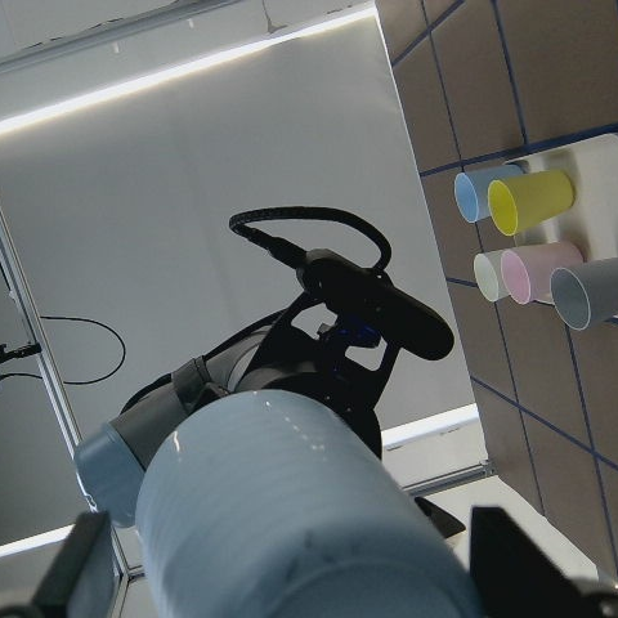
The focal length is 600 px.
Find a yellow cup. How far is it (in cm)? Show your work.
Pixel: (525, 200)
Edges: (526, 174), (536, 224)
Apparent size = √((536 - 526)² + (224 - 174)²) = 51 px
Actual size ≈ 6.6 cm
Distance = focal length · actual size / apparent size = 600 · 6.6 / 51 = 77.6 cm
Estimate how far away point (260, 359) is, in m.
0.351
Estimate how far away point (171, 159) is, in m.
2.381
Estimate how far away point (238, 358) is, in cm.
40.3
